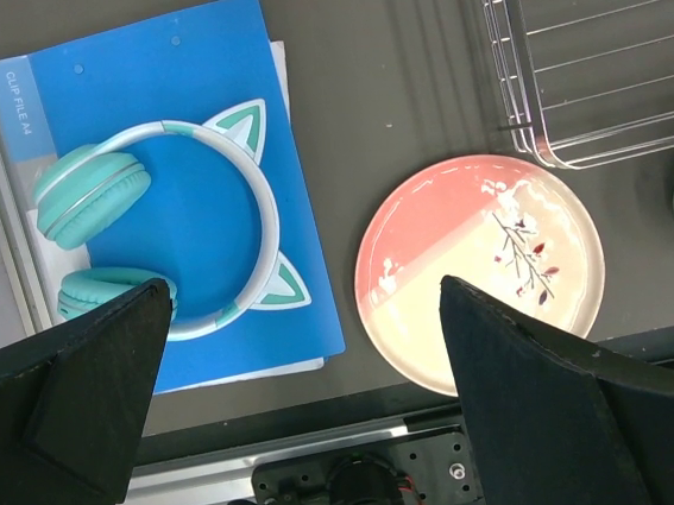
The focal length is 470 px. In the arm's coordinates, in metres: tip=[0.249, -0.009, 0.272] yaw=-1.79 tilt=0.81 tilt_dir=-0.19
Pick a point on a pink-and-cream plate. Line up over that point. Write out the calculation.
Pink-and-cream plate: at (490, 221)
Going straight down, the gripper lands at: (316, 232)
Error right in the picture ≈ 0.147 m
Error up in the picture ≈ 0.009 m
Picture right, in the arm's axes = (cos(yaw), sin(yaw)) = (cos(-1.79), sin(-1.79)) = (-0.217, -0.976)
Picture up, in the arm's axes = (-sin(yaw), cos(yaw)) = (0.976, -0.217)
Move = error right × picture right + error up × picture up = 0.147 × (-0.217, -0.976) + 0.009 × (0.976, -0.217) = (-0.023, -0.145) m
New position = tip + move = (0.249, -0.009) + (-0.023, -0.145) = (0.226, -0.154) m
Distance to move = √((-0.023)² + (-0.145)²) = 0.147 m
Lined up before moving (within 0.02 m)? 0.147 ≥ 0.02, so no
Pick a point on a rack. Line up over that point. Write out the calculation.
Rack: at (580, 14)
Going straight down, the gripper lands at: (316, 232)
Error right in the picture ≈ 0.218 m
Error up in the picture ≈ 0.179 m
Picture right, in the arm's axes = (cos(yaw), sin(yaw)) = (cos(-1.79), sin(-1.79)) = (-0.217, -0.976)
Picture up, in the arm's axes = (-sin(yaw), cos(yaw)) = (0.976, -0.217)
Move = error right × picture right + error up × picture up = 0.218 × (-0.217, -0.976) + 0.179 × (0.976, -0.217) = (0.127, -0.252) m
New position = tip + move = (0.249, -0.009) + (0.127, -0.252) = (0.376, -0.261) m
Distance to move = √(0.127² + (-0.252)²) = 0.282 m
Lined up before moving (within 0.02 m)? 0.282 ≥ 0.02, so no
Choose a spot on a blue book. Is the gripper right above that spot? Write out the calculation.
Blue book: at (189, 64)
Going straight down, the gripper lands at: (316, 232)
Error right in the picture ≈ -0.104 m
Error up in the picture ≈ 0.142 m
Picture right, in the arm's axes = (cos(yaw), sin(yaw)) = (cos(-1.79), sin(-1.79)) = (-0.217, -0.976)
Picture up, in the arm's axes = (-sin(yaw), cos(yaw)) = (0.976, -0.217)
Move = error right × picture right + error up × picture up = -0.104 × (-0.217, -0.976) + 0.142 × (0.976, -0.217) = (0.161, 0.071) m
New position = tip + move = (0.249, -0.009) + (0.161, 0.071) = (0.410, 0.062) m
Distance to move = √(0.161² + 0.071²) = 0.176 m
Lined up (within 0.02 m)? 0.176 ≥ 0.02, so no
